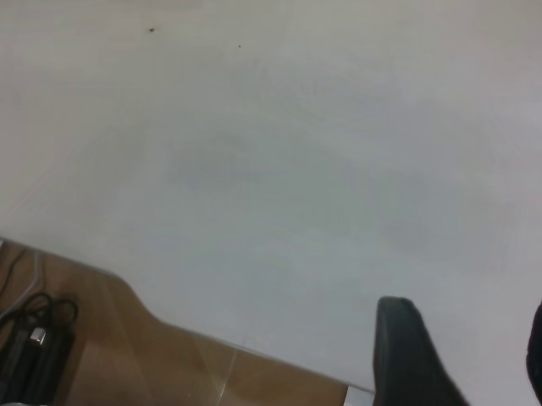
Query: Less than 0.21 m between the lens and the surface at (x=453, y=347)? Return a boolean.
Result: false
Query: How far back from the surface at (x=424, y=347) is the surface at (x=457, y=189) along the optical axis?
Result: Around 0.356 m deeper.
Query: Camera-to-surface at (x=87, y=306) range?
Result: Depth: 1.277 m.
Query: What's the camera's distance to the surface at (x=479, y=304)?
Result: About 0.419 m from the camera.
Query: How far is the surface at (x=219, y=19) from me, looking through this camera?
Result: I'd say 0.523 m.
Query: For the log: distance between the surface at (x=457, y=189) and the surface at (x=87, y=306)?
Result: ~1.054 m
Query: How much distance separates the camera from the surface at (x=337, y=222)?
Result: It's roughly 0.445 m from the lens.
